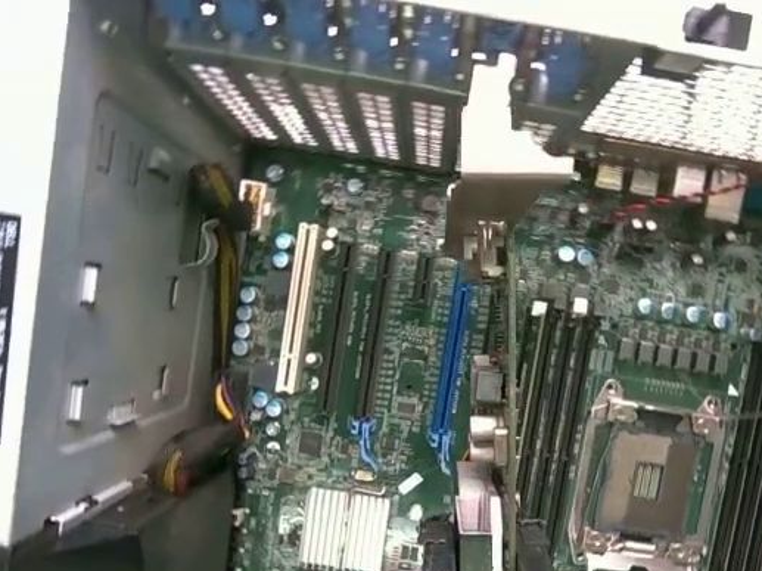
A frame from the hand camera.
1. If a divider is placed between the gpu and the CPU socket, on which side of it in the image does the gpu end up, right or left?
left
2. By the rule that equal-sized things look smaller with distance, which of two equal-sized objects at these positions would seem largest, the CPU socket or the gpu?
the gpu
3. Towing the gpu and the CPU socket away from the lens together, is the CPU socket the trailing one?
no
4. If the camera pans steadily, which direction, left or right, makes the CPU socket drop out of view soonest?
left
